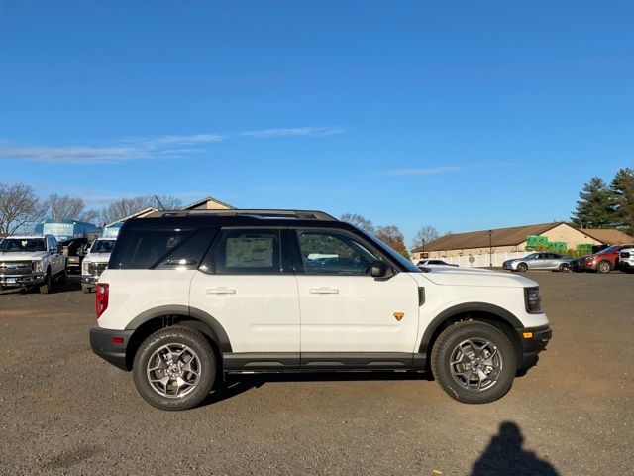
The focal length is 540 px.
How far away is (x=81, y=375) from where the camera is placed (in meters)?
6.67

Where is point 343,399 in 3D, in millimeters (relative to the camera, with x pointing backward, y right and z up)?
(-5645, 275, -1689)

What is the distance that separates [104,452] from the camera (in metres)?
4.27

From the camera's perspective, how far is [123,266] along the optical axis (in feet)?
18.1

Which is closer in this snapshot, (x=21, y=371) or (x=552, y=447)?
(x=552, y=447)

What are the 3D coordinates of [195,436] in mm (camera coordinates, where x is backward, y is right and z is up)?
(-4625, -1043, -1707)

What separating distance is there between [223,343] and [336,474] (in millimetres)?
1944

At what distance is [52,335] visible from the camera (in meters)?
9.52

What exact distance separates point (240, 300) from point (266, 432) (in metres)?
1.30

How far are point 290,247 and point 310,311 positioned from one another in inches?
28.2

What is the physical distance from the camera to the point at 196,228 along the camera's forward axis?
5.62m

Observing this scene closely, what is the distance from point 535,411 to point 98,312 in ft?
14.6

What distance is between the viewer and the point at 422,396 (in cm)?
572

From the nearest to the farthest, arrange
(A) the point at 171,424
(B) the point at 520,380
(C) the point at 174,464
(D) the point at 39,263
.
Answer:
(C) the point at 174,464, (A) the point at 171,424, (B) the point at 520,380, (D) the point at 39,263

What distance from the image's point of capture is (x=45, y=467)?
3986 millimetres

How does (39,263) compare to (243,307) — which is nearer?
(243,307)

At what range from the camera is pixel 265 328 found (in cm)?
538

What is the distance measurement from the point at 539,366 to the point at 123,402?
5108 mm

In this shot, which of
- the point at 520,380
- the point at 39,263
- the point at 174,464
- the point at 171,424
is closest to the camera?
the point at 174,464

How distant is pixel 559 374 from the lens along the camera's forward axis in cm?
661

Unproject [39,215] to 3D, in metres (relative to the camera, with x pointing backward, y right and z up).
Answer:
(-73.38, -37.89, 3.04)

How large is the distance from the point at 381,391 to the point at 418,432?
1231mm
